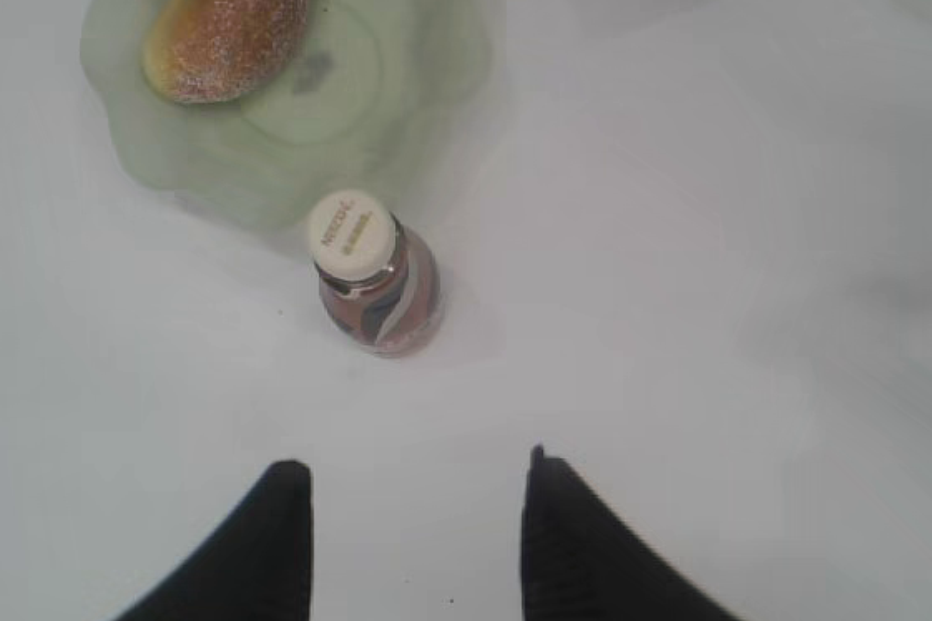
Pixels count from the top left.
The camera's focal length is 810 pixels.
(1) In your own frame, how far and which ways do you need to move to touch the plate at <394, 52>? No need to be exact. Reply in plain English.
Solution: 1 centimetre to the left, 4 centimetres up and 40 centimetres forward in the hand's frame.
(2) If I'm the end effector, what's the offset to the bread from my fingertips? No need to be exact. Answer in a sentence.
Solution: The move is 9 centimetres to the left, 5 centimetres up and 35 centimetres forward.
